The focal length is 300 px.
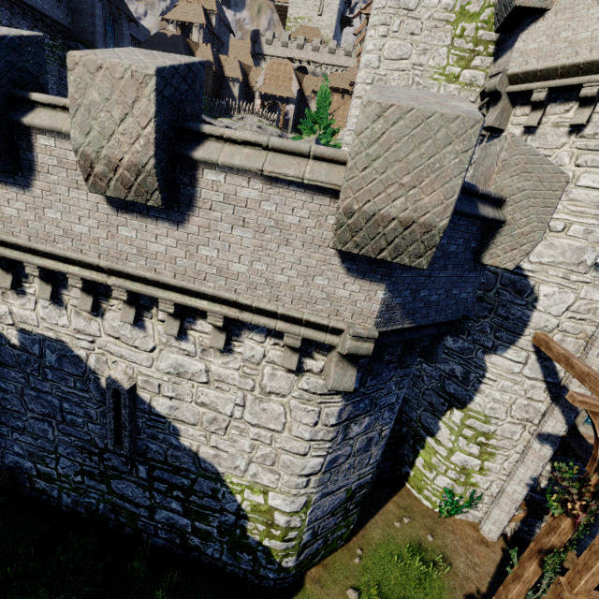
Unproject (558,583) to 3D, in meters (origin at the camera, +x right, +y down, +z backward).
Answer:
(6.51, 7.14, -7.53)

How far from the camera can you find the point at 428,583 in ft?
30.2

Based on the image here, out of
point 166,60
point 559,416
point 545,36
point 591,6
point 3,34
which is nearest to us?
point 166,60

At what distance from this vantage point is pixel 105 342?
22.2 ft

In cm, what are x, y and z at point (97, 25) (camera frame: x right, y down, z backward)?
(-2132, -2894, -3166)

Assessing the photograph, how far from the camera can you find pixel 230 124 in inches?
1582

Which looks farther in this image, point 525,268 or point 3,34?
point 525,268

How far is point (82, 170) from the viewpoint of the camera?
4602 millimetres

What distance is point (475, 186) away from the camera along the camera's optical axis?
4844mm

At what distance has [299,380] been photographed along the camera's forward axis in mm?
6062

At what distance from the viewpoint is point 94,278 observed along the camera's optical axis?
226 inches

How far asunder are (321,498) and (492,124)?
37.6ft

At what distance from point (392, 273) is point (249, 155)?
281 centimetres

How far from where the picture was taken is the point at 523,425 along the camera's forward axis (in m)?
9.69

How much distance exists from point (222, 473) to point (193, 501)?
1.48 metres

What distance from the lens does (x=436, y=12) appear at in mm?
9562

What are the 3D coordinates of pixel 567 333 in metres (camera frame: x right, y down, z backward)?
(7.68, 0.98, -8.58)

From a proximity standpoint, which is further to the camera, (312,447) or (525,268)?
(525,268)

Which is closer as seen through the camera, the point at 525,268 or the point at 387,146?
the point at 387,146

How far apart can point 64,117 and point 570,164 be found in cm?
1121

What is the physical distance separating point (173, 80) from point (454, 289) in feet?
19.4

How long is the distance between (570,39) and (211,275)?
1025 cm

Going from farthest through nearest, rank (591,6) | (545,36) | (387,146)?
1. (545,36)
2. (591,6)
3. (387,146)
